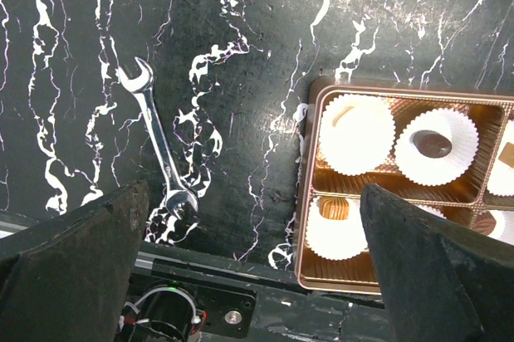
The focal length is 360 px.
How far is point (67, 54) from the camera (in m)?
0.34
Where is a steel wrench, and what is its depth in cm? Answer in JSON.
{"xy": [139, 85], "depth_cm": 34.5}
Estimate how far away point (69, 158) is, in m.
0.38
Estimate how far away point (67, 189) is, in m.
0.39
